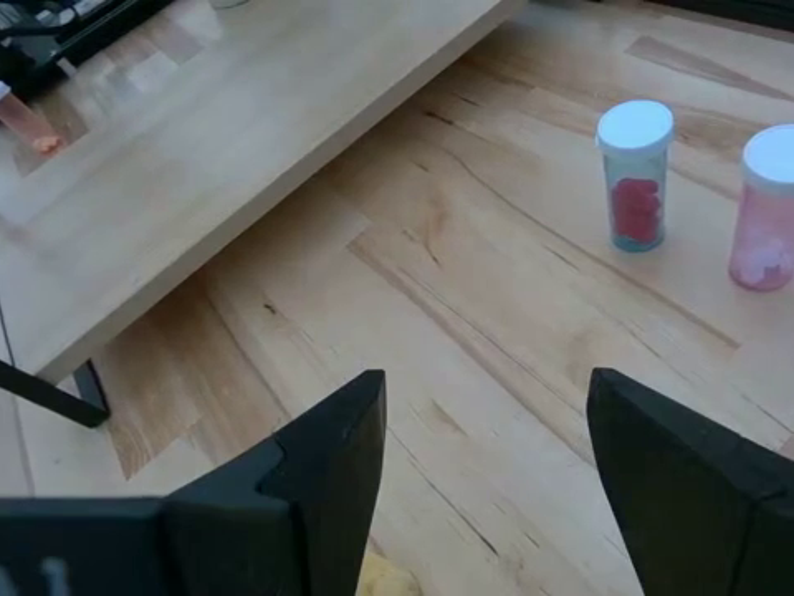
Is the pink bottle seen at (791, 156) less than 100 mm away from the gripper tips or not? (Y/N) N
